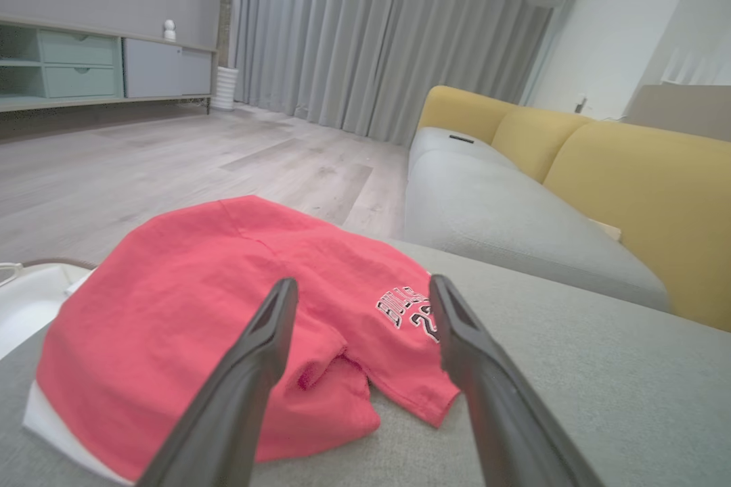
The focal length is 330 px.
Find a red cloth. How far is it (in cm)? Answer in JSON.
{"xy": [148, 325], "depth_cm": 19.6}
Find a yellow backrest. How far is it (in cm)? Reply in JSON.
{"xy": [693, 191], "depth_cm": 78.3}
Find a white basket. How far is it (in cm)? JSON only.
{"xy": [25, 303], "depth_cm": 54.8}
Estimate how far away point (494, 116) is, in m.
2.636
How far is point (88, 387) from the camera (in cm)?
17.4
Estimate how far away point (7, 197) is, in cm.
101.4
